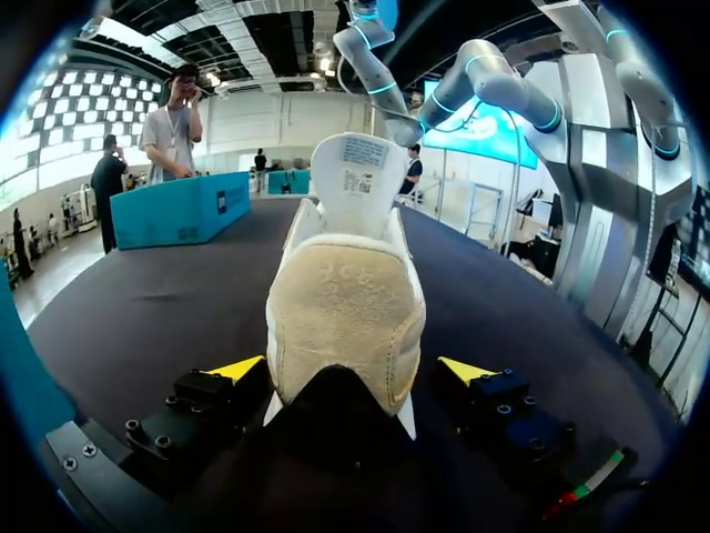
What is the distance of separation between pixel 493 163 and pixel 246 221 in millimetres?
3405

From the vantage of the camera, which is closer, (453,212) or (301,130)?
(453,212)

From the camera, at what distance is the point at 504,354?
0.603 ft

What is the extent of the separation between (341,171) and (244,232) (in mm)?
398

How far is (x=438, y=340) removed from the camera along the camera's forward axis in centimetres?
20.7

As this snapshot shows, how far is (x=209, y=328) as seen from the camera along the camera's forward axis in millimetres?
196

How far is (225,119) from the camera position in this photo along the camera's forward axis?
16.252 feet

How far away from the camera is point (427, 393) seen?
14.9 centimetres

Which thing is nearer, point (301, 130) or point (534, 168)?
point (534, 168)

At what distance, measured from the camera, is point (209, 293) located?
9.88 inches

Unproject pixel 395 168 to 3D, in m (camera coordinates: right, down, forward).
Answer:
(0.032, -0.078, 0.164)

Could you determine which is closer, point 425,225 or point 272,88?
point 425,225

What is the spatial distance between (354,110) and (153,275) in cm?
722.2

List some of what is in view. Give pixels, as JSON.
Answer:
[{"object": "shoe", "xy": [346, 305]}]

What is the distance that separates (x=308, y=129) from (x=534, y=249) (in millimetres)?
6207

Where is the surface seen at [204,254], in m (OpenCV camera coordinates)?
(-0.265, -0.030, 0.360)

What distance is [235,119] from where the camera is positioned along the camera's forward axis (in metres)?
5.043

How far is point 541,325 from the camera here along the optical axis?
0.224 m
